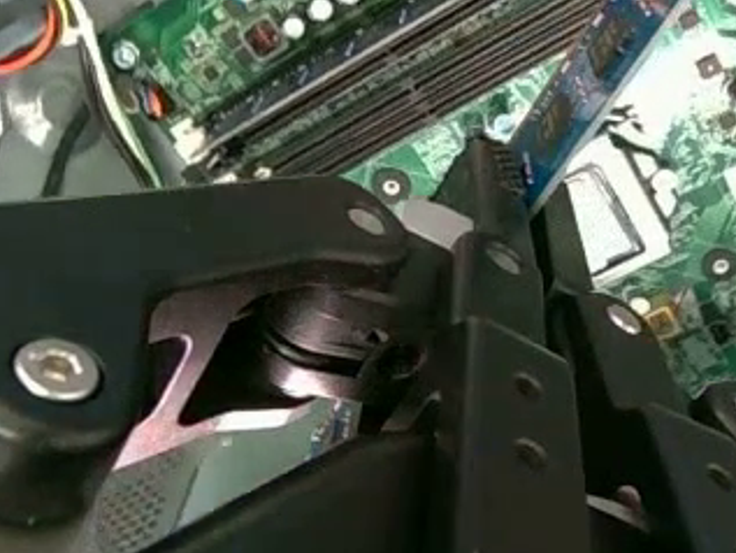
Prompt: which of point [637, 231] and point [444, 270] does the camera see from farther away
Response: Point [637, 231]

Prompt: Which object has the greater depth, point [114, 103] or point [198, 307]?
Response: Point [114, 103]

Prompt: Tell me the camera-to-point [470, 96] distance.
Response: 25.8 cm

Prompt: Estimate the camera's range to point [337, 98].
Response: 26.1 cm

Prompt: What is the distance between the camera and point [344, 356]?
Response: 11.7 cm

